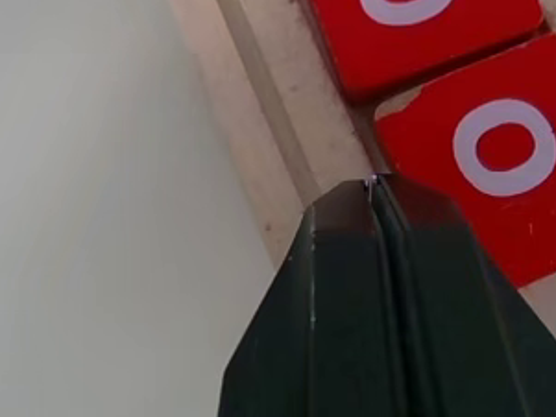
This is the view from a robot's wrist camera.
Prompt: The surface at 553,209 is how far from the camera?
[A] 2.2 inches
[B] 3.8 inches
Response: [B]

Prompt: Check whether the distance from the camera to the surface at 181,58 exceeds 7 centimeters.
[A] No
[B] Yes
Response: [B]

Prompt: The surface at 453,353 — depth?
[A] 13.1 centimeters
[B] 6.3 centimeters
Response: [B]

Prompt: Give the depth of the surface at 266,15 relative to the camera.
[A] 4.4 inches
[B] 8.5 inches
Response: [A]

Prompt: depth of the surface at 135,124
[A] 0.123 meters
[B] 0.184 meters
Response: [A]

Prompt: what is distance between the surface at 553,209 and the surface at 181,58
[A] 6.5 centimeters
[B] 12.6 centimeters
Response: [A]

